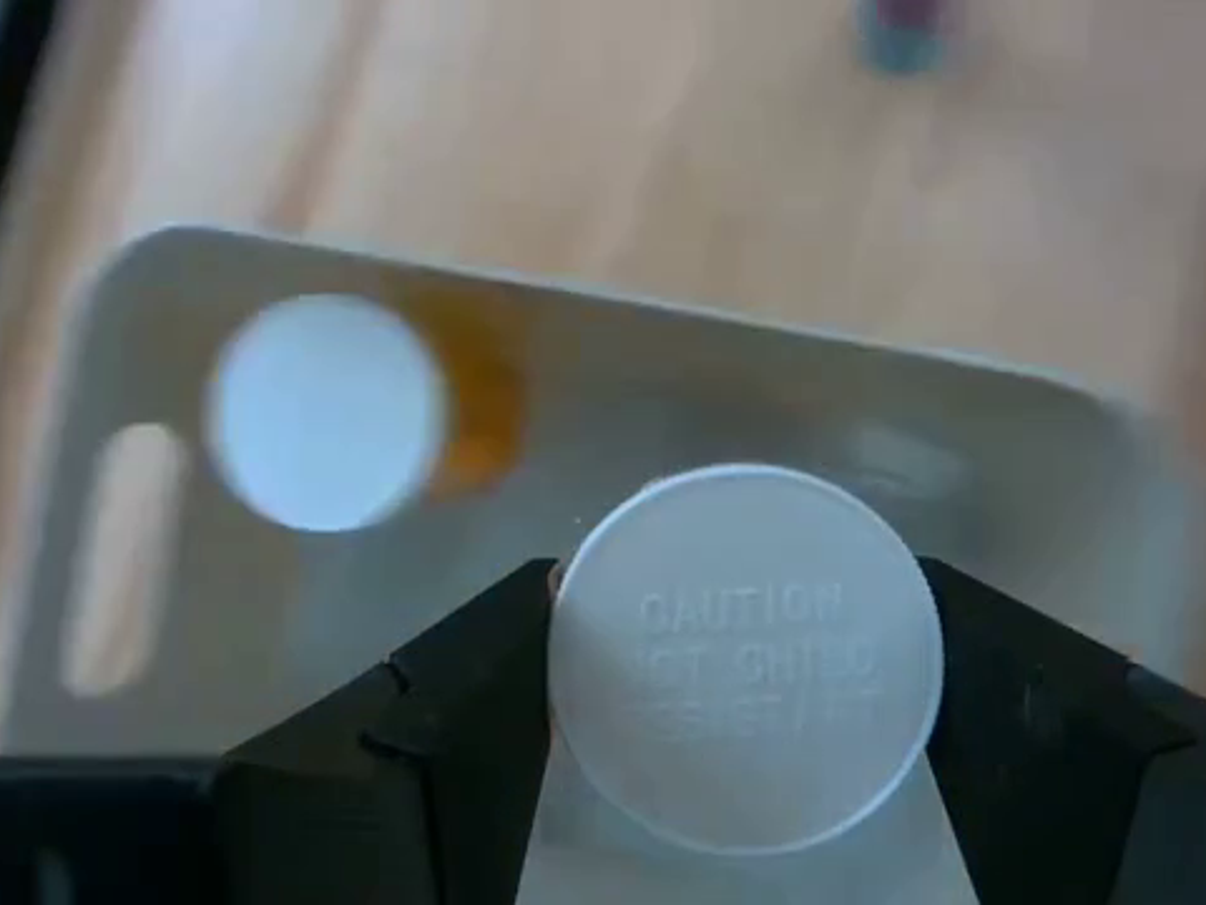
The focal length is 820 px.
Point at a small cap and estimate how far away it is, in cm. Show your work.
Pixel: (747, 654)
Opposite edges: (551, 659), (943, 659)
Apparent size = 943 - 551 = 392 px
Real size ~ 4.3 cm
Depth = focal length * real size / apparent size = 820 * 4.3 / 392 = 9.0 cm
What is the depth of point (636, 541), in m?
0.090
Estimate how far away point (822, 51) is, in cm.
21.6
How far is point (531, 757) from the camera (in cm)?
9.0
